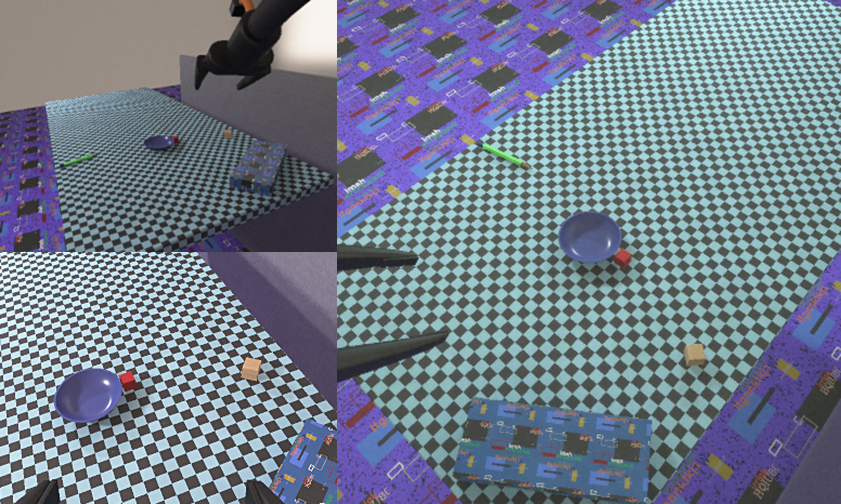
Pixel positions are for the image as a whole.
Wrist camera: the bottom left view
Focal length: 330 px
Question: How far must the end effector travel sideways and vertically to aim directly at the box near (324,502)?
A) right 0.18 meters; up 0.13 meters
B) right 0.18 meters; down 0.13 meters
C) left 0.18 meters; up 0.13 meters
D) left 0.18 meters; down 0.13 meters
Answer: B)

Question: How far forward, along the gripper's axis, is the bowl from the tips of the jaws?
A) 0.62 meters
B) 0.36 meters
Answer: B)

Question: Checking alignment with the bowl: does the arm go left or right?
A) left
B) right
Answer: A)

Question: How far do the arm's fingertips sit from the cube near (128,381)?
A) 0.75 meters
B) 0.36 meters
Answer: B)

Question: Would moving the gripper 0.1 meters in its pointing direction leave it still before the box near (324,502)?
A) Yes
B) No
Answer: A)

